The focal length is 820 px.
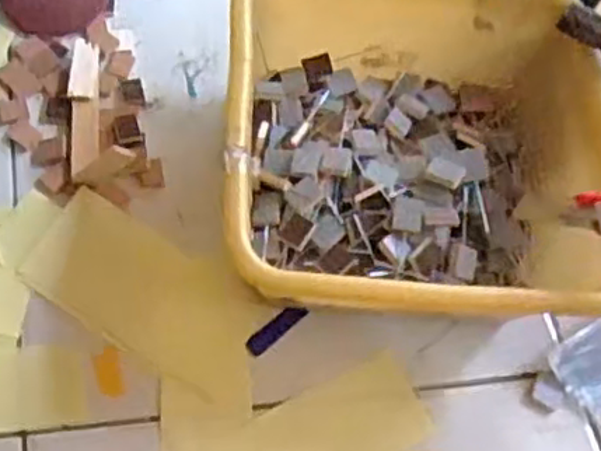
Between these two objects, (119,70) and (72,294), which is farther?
(119,70)

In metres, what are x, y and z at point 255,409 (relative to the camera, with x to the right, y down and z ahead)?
(-0.033, 0.130, 0.595)

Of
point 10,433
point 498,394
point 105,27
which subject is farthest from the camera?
point 105,27

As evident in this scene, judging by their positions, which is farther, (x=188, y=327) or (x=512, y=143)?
(x=512, y=143)

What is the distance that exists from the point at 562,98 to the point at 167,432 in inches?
14.85

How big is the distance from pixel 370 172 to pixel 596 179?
150 millimetres

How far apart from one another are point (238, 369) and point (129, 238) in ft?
0.423

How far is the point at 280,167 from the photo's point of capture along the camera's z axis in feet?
2.041

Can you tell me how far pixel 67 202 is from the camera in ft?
2.060

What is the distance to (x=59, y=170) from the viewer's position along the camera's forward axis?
0.640 m

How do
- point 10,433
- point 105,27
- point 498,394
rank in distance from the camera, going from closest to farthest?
point 10,433 < point 498,394 < point 105,27

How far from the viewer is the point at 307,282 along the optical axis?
0.523 metres

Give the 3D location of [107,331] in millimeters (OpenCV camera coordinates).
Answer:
(-140, 77, 589)

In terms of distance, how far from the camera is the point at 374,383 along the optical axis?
0.618 m

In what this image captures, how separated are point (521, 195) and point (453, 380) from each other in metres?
0.148

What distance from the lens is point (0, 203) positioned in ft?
2.036

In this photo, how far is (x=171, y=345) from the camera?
59.3 cm

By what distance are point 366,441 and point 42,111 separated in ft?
1.185

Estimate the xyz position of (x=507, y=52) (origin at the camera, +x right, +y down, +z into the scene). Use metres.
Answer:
(0.160, -0.137, 0.676)

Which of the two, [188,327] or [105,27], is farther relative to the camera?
[105,27]

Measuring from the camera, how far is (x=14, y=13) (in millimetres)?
695

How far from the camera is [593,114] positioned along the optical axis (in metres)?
0.618

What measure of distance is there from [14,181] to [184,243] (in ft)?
0.477
